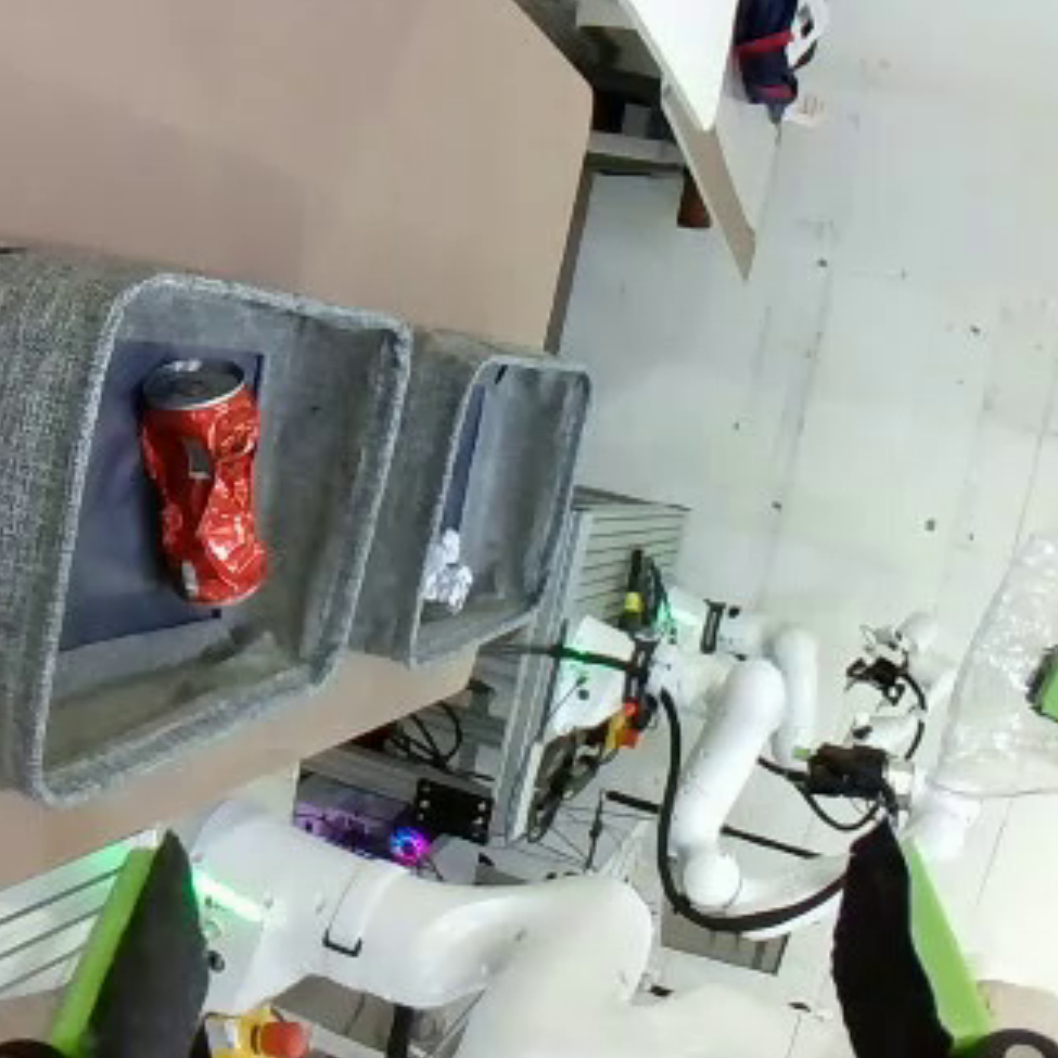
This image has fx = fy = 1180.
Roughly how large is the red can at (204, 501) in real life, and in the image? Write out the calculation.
Real size: about 12.7 cm
Edges: (195, 359), (212, 603)
Apparent size = sqrt((212 - 195)^2 + (603 - 359)^2) = 245 px
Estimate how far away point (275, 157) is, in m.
0.63
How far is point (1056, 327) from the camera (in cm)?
325.0
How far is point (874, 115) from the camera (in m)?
3.38
